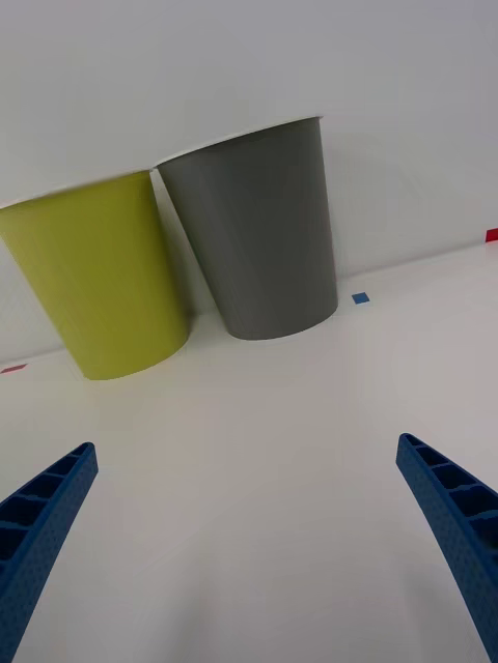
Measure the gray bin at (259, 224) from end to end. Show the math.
Actual size: about 22.8 cm
Edge pixels: (236, 137), (292, 333)
Apparent size = sqrt((292 - 236)^2 + (333 - 137)^2) = 204 px
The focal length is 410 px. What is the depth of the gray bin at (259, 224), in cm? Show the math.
Depth = focal length * actual size / apparent size = 410 * 22.8 / 204 = 45.8 cm
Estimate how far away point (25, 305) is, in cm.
67.1
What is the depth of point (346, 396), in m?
0.35
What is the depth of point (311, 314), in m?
0.50
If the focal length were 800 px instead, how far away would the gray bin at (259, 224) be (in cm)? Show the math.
Depth = focal length * actual size / apparent size = 800 * 22.8 / 204 = 89.4 cm
